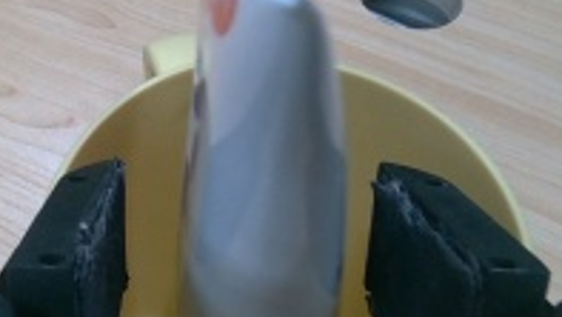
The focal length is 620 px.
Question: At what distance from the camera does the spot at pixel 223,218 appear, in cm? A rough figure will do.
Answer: 9

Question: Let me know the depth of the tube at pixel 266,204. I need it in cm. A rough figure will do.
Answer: 8

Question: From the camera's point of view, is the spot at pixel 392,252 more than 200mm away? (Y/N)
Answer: N

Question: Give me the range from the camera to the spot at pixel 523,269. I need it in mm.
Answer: 75

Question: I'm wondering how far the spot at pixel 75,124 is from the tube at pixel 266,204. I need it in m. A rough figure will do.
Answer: 0.19

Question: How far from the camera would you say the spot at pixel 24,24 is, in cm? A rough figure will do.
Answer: 28

